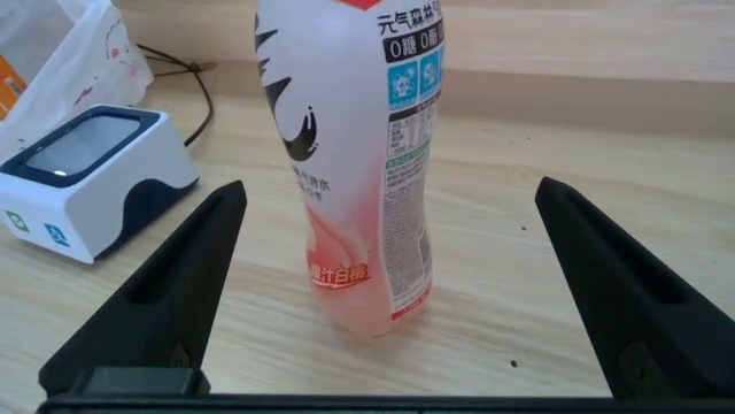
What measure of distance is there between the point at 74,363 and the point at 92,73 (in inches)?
16.90

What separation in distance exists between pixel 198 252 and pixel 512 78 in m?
0.44

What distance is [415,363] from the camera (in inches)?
7.87

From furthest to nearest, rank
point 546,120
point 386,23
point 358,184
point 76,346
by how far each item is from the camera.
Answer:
point 546,120 > point 358,184 > point 386,23 > point 76,346

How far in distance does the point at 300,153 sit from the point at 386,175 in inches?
1.23

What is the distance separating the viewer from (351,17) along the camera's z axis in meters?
0.10

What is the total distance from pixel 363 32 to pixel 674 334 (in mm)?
97

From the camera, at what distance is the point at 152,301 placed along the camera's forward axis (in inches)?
3.08

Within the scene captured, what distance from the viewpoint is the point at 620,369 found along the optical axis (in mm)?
83

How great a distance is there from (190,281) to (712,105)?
0.48 metres

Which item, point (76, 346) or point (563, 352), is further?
point (563, 352)

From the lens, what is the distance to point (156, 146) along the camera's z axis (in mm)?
290

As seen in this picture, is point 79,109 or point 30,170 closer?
point 30,170

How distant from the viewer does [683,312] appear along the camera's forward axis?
2.86 inches

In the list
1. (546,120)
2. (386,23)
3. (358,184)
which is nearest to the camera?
(386,23)

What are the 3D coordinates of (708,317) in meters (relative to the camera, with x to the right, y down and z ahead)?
(0.065, 0.021, 0.071)

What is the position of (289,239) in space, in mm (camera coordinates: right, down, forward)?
(-56, 25, 277)

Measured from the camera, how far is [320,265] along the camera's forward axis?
177mm

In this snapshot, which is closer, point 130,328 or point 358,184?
point 130,328

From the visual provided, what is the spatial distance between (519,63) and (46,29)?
2.002 ft

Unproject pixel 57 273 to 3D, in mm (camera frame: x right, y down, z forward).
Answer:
(-223, 48, 270)

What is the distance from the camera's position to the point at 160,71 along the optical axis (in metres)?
0.59

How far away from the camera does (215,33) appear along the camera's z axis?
593 millimetres
